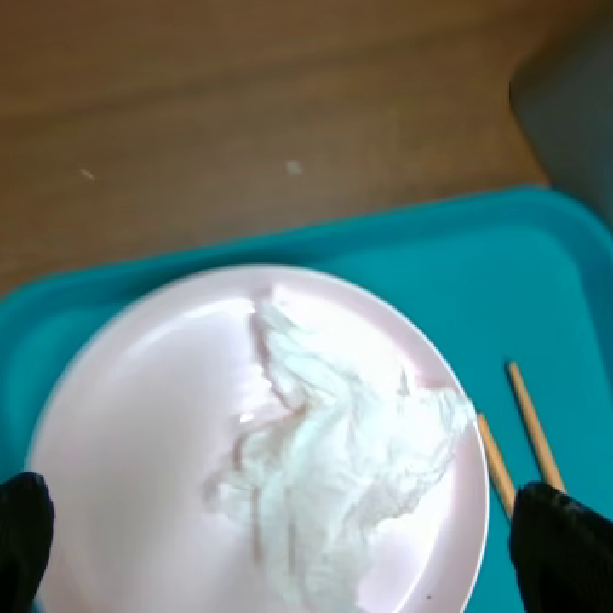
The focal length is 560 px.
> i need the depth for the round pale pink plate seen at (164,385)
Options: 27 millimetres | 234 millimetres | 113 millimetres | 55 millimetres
234 millimetres
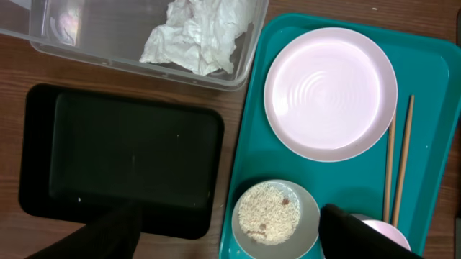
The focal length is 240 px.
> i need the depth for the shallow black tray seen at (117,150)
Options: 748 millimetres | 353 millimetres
353 millimetres
